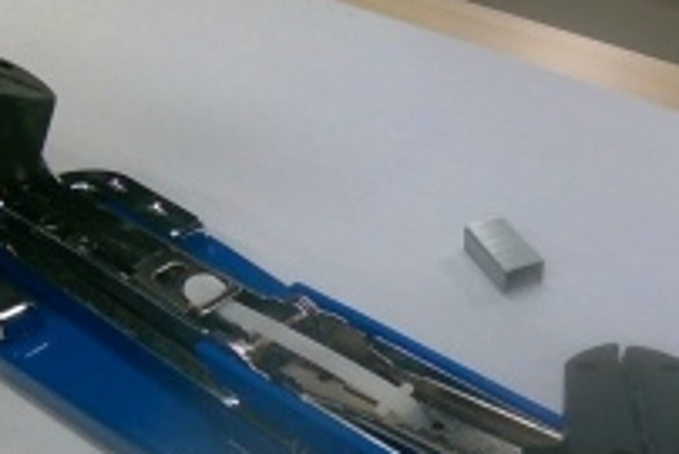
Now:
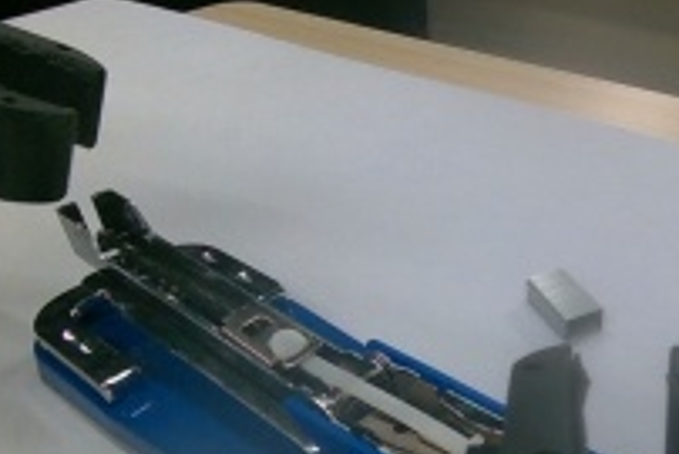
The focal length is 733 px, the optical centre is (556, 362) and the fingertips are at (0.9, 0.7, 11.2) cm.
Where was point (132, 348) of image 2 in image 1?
[25, 281]
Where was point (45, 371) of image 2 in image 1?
out of view
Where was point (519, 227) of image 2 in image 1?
[456, 170]
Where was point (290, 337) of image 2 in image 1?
[207, 284]
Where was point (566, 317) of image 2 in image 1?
[505, 268]
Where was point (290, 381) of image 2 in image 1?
[205, 327]
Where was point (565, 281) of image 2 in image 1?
[505, 231]
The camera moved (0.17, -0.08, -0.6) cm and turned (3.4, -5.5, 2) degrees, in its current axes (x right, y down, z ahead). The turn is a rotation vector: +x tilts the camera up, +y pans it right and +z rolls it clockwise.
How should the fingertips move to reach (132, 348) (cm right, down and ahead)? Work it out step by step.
Match in image 1: (25, 281)
Lens distortion: small
Without the rotation = (25, 281) rotated by (-3.4, 5.5, -2) degrees = (126, 345)
Parallax in x = 126 − 132 = -6 px, too small to triangulate
Depth ≈ 18.1 cm
Right of the camera = (x − centre x) × depth ÷ focal length = (132 − 556) × 18.1 ÷ 733 = -10.5 cm
Down from the camera = (y − centre y) × depth ÷ focal length = (348 − 362) × 18.1 ÷ 733 = -0.3 cm
From the fingertips = (right, down, depth) − fingertips = (-10.5, -0.3, 18.1) − (0.9, 0.7, 11.2) = (-11.4, -1.0, 6.9) cm
Between the fingers? no
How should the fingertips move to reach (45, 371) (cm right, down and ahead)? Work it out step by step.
Match in image 1: out of view, so can't triangulate
Depth ≈ 19.0 cm
Right of the camera ≈ -13.4 cm
Down from the camera ≈ 0.3 cm
From the fingertips = (right, down, depth) − fingertips = (-13.4, 0.3, 19.0) − (0.9, 0.7, 11.2) = (-14.3, -0.4, 7.8) cm
Between the fingers? no
